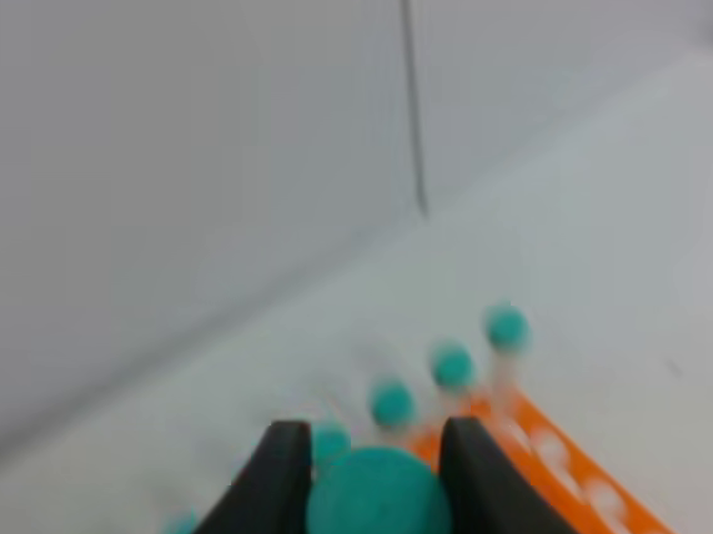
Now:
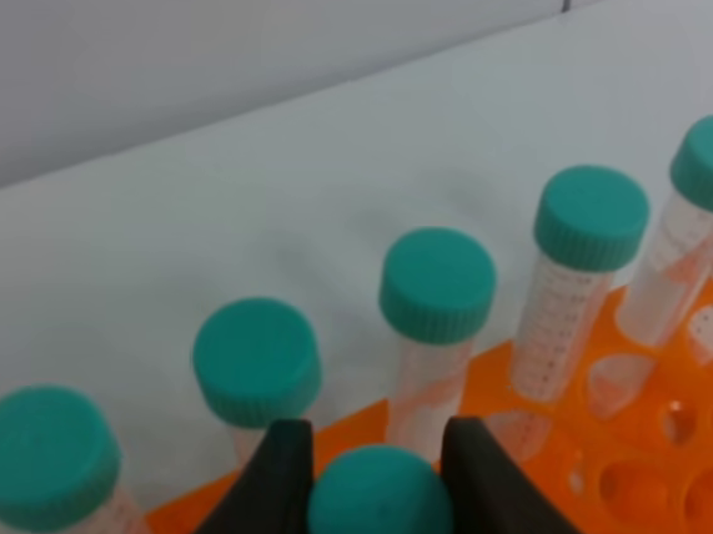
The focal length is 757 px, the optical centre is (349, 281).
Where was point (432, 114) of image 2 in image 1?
[361, 297]
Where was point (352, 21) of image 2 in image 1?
[302, 251]
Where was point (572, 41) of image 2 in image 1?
[445, 231]
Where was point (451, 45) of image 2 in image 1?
[368, 246]
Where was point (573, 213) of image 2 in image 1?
[394, 402]
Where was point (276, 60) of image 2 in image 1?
[259, 283]
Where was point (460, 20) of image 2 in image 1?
[370, 232]
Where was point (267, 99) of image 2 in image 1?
[257, 305]
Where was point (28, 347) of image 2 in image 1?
[140, 491]
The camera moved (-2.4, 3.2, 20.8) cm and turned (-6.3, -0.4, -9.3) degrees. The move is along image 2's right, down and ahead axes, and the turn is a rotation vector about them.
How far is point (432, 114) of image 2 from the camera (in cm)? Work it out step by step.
In image 1: (361, 297)
Lens distortion: small
Without the rotation = (361, 297) rotated by (6.3, 0.4, 9.3) degrees = (370, 216)
Shift in y = 216 - 114 = 102 px
Pixels from centre = 216 - 281 = -65 px
Depth = (focal length · move down - pixels from centre · move ahead) / shift = (757 · 3.2 - (-65) · 20.8) / 102 = (2422.4 - (-1352)) / 102 = 3774.4 / 102 = 37.0 cm
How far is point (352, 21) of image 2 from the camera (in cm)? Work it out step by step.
In image 1: (302, 251)
Lens distortion: small
Without the rotation = (302, 251) rotated by (6.3, 0.4, 9.3) degrees = (319, 160)
Shift in y = 160 - 21 = 139 px
Pixels from centre = 160 - 281 = -121 px
Depth = (focal length · move down - pixels from centre · move ahead) / shift = (757 · 3.2 - (-121) · 20.8) / 139 = (2422.4 - (-2516.8)) / 139 = 4939.2 / 139 = 35.5 cm
